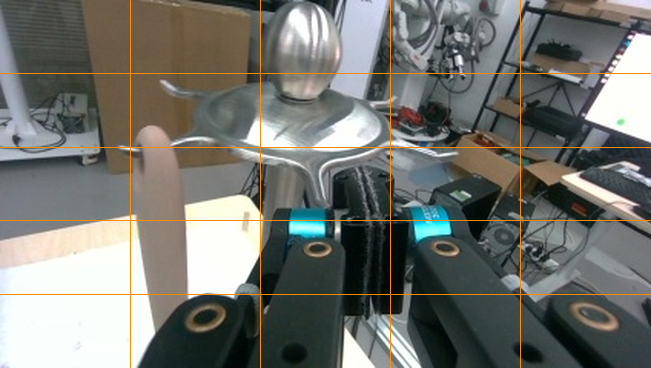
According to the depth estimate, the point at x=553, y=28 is 2.44 meters from the camera.
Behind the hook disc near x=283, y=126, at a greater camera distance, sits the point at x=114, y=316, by 0.33 meters.
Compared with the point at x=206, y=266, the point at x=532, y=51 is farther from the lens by 2.01 meters.
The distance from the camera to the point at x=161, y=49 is 1.58 meters.
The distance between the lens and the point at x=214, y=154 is 1.99 meters.
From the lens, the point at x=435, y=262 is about 0.06 meters away.
